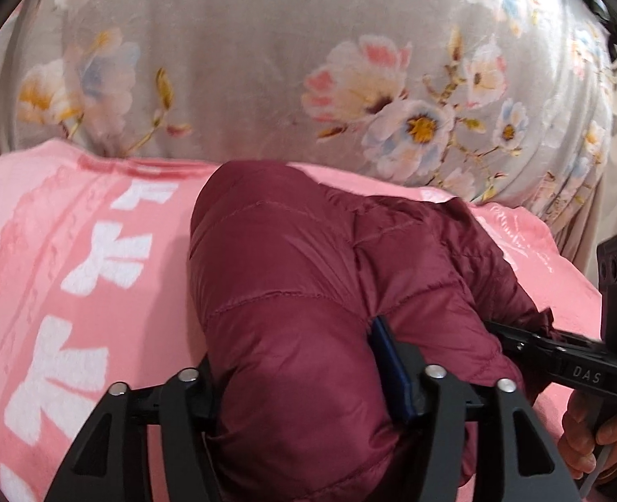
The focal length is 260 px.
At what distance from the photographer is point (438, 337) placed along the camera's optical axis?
0.361ft

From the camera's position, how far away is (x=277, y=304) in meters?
0.088

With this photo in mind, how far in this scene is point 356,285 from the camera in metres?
0.130

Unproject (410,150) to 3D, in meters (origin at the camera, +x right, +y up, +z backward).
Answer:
(0.218, 0.215, -0.489)

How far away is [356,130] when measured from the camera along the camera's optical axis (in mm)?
431

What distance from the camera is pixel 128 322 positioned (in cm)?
17.0

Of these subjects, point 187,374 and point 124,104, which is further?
point 124,104

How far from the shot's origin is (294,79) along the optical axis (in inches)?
13.02

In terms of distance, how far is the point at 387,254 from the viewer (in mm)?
148

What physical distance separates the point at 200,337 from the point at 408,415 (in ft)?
0.557

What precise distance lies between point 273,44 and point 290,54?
0.030 m

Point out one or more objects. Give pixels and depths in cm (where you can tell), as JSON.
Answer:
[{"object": "pink blanket", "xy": [81, 277]}, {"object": "folded maroon puffer jacket", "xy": [294, 285], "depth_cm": 9.7}, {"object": "grey floral cloth", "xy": [269, 68], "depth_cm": 30.9}]

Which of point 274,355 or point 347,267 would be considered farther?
point 347,267

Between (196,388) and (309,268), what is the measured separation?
65 millimetres

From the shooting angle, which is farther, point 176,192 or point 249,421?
point 176,192

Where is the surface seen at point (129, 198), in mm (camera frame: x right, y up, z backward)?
(-255, 75, -296)

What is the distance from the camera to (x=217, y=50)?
0.271 meters

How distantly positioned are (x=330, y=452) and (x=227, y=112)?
428mm
